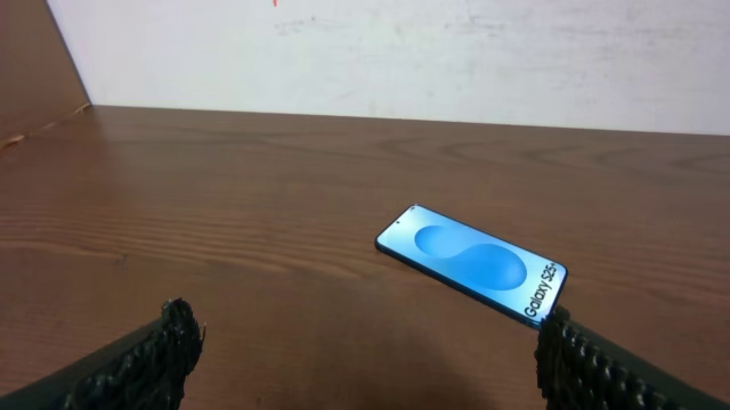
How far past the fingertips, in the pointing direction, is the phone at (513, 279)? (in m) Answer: approx. 0.180 metres
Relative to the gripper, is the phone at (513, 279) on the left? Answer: no
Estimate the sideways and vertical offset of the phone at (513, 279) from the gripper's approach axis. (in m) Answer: 0.122 metres to the right; 0.119 metres down
